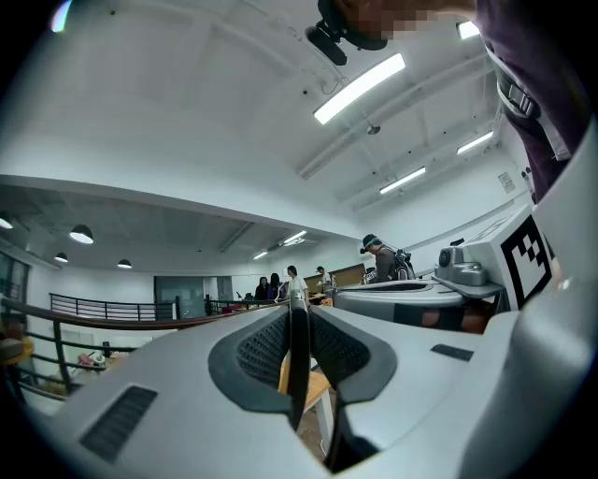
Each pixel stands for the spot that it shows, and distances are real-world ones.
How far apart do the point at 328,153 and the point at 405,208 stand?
372.4 cm

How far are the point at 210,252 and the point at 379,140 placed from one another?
861.4cm

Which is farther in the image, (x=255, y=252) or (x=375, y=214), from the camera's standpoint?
(x=255, y=252)

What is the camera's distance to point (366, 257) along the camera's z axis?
5.61 metres

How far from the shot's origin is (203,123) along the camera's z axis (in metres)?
2.00

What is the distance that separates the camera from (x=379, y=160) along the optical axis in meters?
3.62

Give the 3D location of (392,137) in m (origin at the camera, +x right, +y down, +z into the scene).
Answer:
(2.499, -2.687, 2.885)

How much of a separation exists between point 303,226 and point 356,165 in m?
2.60

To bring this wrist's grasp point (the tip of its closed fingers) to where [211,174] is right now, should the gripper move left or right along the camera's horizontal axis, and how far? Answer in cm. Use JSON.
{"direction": "left", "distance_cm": 142.1}

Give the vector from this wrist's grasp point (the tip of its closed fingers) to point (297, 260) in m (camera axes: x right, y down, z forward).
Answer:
(-0.103, 1.158, 7.518)

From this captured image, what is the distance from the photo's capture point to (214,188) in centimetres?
191.5

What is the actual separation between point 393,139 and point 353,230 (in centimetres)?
327.9

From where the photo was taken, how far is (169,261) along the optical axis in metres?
5.27

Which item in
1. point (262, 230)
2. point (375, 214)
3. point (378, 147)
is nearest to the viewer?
point (378, 147)

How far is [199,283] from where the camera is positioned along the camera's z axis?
6.49 meters

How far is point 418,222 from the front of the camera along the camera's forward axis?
14.029ft

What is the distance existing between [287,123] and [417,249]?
565.0 cm

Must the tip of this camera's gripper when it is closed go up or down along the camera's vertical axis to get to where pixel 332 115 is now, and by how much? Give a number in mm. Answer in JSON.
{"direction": "up", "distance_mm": 1863}

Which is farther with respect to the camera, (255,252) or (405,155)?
(255,252)

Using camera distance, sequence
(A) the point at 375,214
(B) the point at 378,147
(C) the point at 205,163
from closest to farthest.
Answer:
(C) the point at 205,163 → (B) the point at 378,147 → (A) the point at 375,214

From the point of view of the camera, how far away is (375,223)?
5.39m

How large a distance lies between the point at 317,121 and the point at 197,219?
192.39 inches

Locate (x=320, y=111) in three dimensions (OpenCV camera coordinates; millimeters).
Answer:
(296, -1815, 1608)

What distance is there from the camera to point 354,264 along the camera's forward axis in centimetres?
593.7

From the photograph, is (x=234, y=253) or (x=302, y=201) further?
(x=234, y=253)

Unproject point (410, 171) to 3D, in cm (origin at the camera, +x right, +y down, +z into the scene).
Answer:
(366.7, -220.3, 368.1)

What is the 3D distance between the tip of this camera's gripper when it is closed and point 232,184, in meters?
2.56
